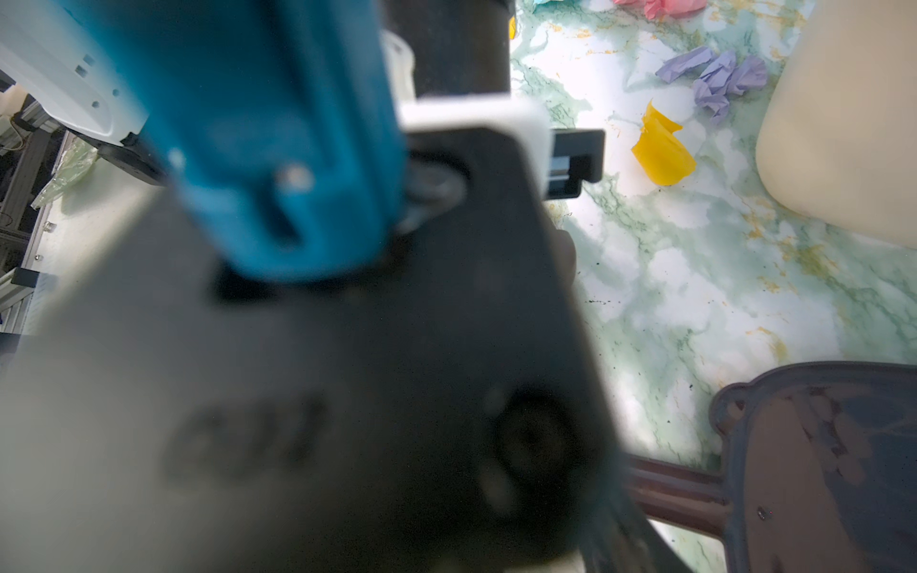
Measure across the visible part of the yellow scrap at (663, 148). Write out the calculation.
Real size ≈ 5.2 cm
Opposite edges: (642, 117), (683, 178)
Size in the image = √((683 − 642)² + (178 − 117)²) = 73 px
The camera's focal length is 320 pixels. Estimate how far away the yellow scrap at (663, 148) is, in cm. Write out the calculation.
Distance = focal length × real size ÷ size in the image = 320 × 5.2 ÷ 73 = 22.8 cm
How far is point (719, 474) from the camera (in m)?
0.184
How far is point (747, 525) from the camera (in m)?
0.178
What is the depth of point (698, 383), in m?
0.209
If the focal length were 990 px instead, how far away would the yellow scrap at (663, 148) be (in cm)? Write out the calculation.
Distance = focal length × real size ÷ size in the image = 990 × 5.2 ÷ 73 = 70.5 cm
